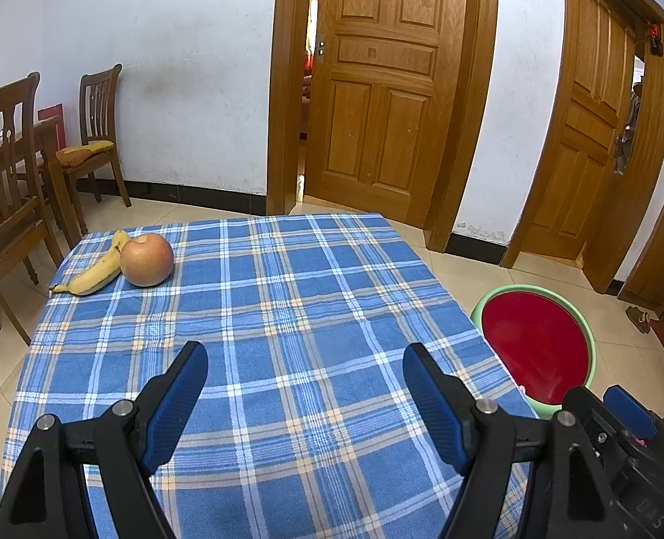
In this picture, how far from the camera is the surface at <304, 482>? (in m) Roughly is fine. Leave out the unit.
Answer: 0.19
How far is the surface at <216, 51> from where the picture was taken? (in m) Roughly is fine. Leave out the unit.
Answer: 1.09
quick q: the surface at <395, 473> under 0.5 metres from the cam? (yes/no)
Answer: yes
